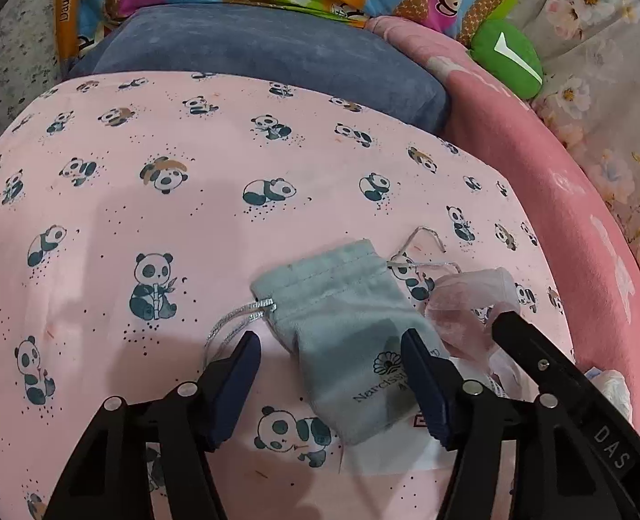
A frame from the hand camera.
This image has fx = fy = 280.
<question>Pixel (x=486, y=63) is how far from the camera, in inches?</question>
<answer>28.5 inches</answer>
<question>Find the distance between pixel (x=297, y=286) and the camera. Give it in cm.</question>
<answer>13.0 centimetres</answer>
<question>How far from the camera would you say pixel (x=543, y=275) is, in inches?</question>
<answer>9.4 inches</answer>
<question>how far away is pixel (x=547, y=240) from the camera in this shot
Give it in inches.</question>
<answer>14.3 inches</answer>
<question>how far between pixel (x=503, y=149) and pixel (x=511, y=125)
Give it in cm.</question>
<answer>5.8 centimetres</answer>
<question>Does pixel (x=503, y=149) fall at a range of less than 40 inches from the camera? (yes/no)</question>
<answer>yes</answer>
